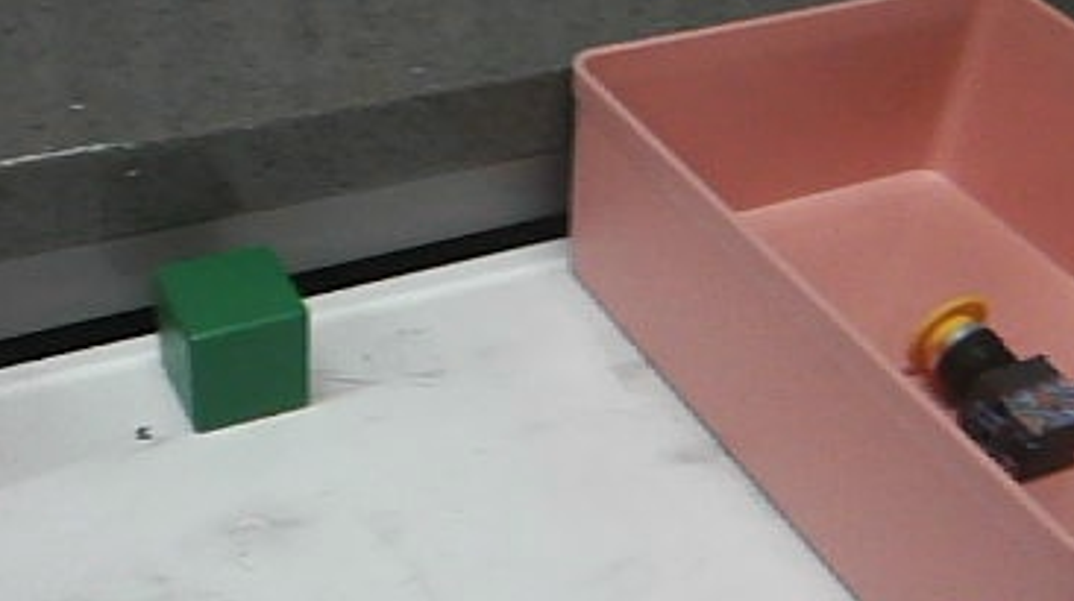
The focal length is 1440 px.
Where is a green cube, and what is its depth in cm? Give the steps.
Location: (233, 323)
Edges: (218, 256), (251, 417)
Apparent size = √((251 − 218)² + (417 − 256)²) = 164 px
Actual size ≈ 6.4 cm
Depth = focal length × actual size / apparent size = 1440 × 6.4 / 164 = 56.2 cm
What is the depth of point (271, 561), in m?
0.52
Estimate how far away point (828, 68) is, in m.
0.67
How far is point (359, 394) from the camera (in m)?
0.59
